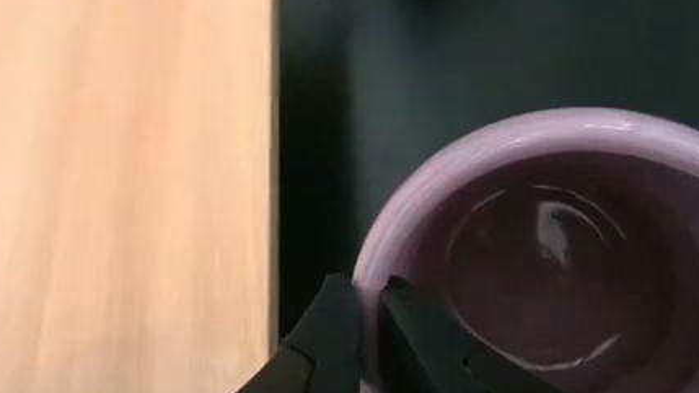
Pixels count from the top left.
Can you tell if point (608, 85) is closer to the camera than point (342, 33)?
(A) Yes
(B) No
(A)
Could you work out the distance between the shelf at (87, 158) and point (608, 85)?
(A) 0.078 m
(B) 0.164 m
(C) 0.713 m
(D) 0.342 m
(D)
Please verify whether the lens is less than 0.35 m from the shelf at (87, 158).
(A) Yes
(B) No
(A)
